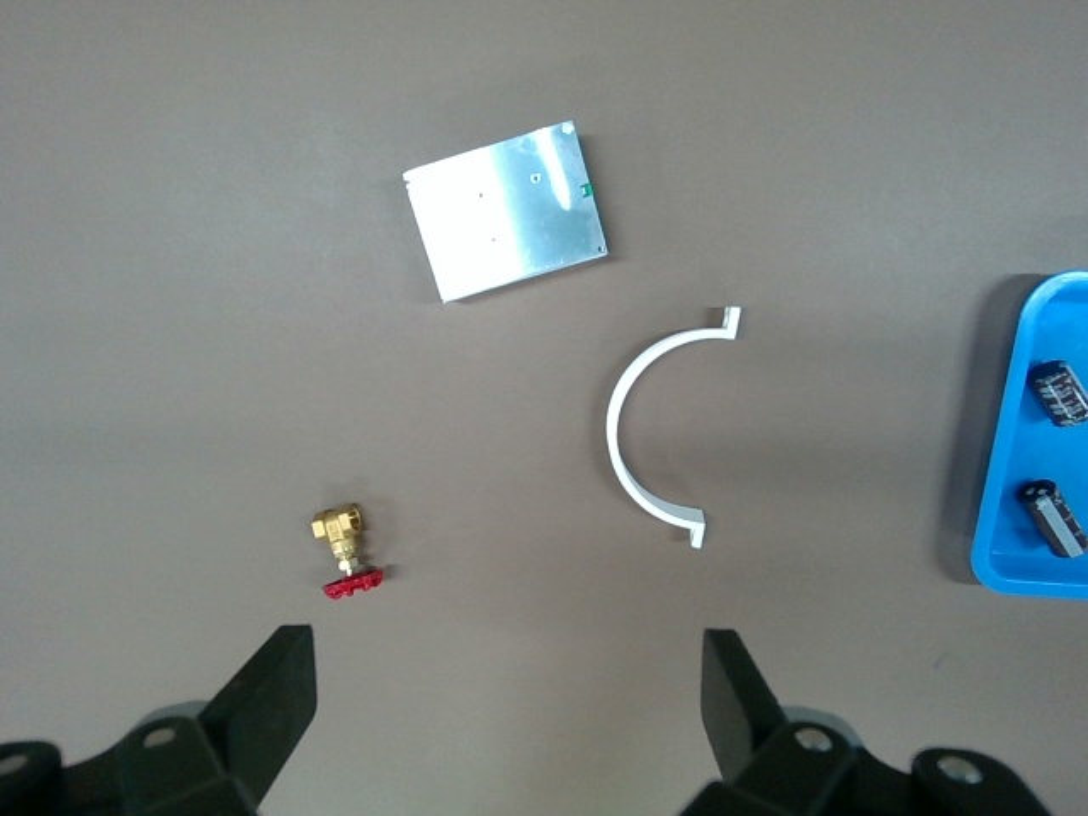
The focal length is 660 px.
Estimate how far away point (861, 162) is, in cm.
50.7
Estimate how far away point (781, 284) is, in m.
0.527
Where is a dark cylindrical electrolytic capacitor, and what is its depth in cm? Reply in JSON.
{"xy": [1041, 493], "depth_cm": 52.9}
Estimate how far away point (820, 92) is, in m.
0.498
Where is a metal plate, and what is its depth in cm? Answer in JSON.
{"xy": [507, 208], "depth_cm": 48.5}
